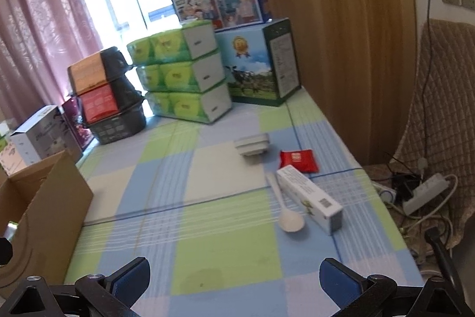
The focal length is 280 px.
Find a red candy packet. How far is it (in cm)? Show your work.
Position in the image: (302, 159)
Opposite edges: (280, 161), (315, 161)
Size in pixels = 315 - 280 = 35 px
Actual size ≈ 6.0 cm
Depth = focal length · actual size / size in pixels = 280 · 6.0 / 35 = 48.0 cm
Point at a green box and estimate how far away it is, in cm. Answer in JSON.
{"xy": [205, 108], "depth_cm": 63.4}
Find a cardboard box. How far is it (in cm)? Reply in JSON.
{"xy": [259, 59], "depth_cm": 58.7}
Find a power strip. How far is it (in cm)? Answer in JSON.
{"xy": [435, 184], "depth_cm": 60.6}
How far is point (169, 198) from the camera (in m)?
0.50
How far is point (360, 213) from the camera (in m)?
0.36
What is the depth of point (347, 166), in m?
0.44
